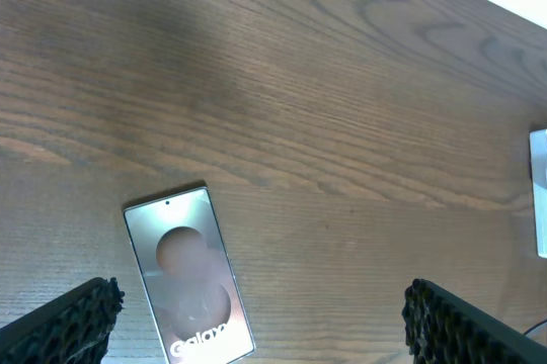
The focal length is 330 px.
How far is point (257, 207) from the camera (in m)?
0.333
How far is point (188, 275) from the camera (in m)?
0.289
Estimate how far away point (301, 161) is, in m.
0.360
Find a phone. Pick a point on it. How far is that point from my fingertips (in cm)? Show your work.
Where the fingertips would meet: at (259, 298), depth ~ 9.5 cm
Phone: at (175, 238), depth ~ 28.8 cm
Ahead = object depth - fingertip depth = 28.8 - 9.5 = 19.3 cm
Right of the fingertips ~ -7.6 cm
Down from the fingertips ~ 1.5 cm
Total distance = sqrt(ahead**2 + right**2 + down**2) = sqrt(19.3**2 + (-7.6)**2 + 1.5**2) = 20.8 cm
